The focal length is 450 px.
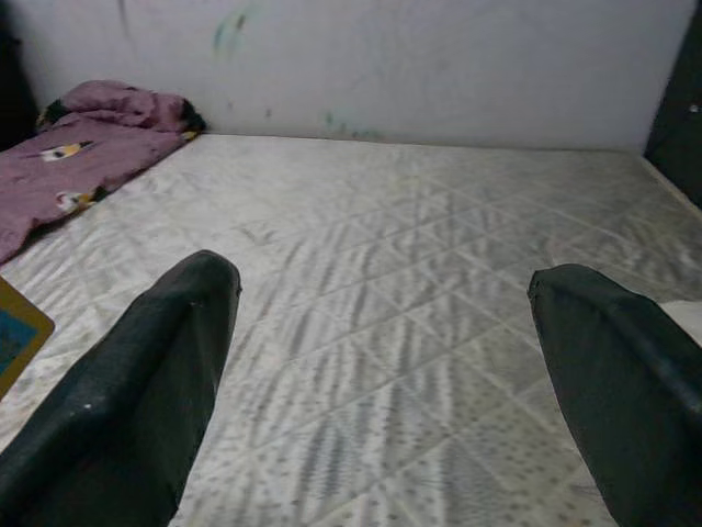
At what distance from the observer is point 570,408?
0.289ft

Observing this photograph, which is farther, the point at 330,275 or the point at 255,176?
the point at 255,176

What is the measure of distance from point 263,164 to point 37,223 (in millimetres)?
509

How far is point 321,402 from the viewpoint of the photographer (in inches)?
20.93

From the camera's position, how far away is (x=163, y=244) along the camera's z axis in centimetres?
83.7

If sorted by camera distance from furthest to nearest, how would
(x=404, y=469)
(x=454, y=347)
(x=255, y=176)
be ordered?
1. (x=255, y=176)
2. (x=454, y=347)
3. (x=404, y=469)

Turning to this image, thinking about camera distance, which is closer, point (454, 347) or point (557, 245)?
point (454, 347)

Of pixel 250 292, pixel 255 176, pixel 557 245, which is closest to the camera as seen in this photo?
pixel 250 292

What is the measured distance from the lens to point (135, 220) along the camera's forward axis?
919 millimetres

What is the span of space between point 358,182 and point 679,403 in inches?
39.80

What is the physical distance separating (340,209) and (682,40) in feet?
2.845

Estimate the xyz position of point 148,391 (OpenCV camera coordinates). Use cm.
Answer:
(-2.7, 1.8, 6.0)

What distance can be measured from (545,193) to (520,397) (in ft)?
1.934

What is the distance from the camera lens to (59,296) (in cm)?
71.5

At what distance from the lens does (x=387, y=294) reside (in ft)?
2.291

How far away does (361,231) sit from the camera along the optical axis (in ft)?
2.836

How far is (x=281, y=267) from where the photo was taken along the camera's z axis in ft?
2.507

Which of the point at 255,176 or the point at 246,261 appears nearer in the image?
the point at 246,261

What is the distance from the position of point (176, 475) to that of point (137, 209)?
100.0cm

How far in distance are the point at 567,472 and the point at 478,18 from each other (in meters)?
1.026

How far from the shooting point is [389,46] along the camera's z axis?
1164 millimetres

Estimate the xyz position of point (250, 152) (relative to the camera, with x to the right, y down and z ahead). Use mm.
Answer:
(-280, -295, 1232)

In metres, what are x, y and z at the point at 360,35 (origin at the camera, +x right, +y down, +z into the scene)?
(0.021, -0.583, 1.166)
